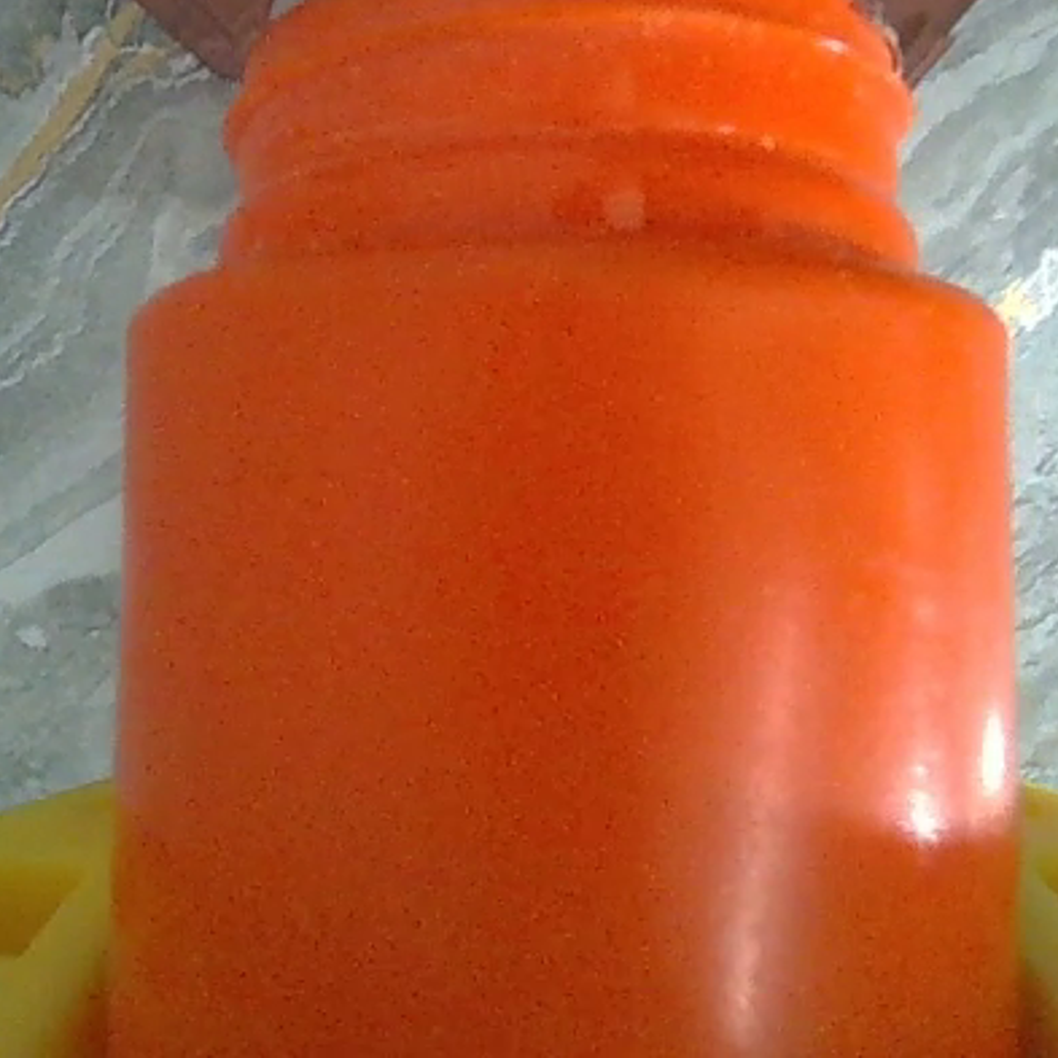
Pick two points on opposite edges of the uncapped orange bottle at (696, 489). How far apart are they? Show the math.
True size ~ 5.2 cm
Edge pixels: (127, 489), (1008, 489)
Apparent size = 1008 - 127 = 881 px
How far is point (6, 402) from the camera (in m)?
0.107
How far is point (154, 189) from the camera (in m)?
0.107
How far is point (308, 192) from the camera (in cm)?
6.1
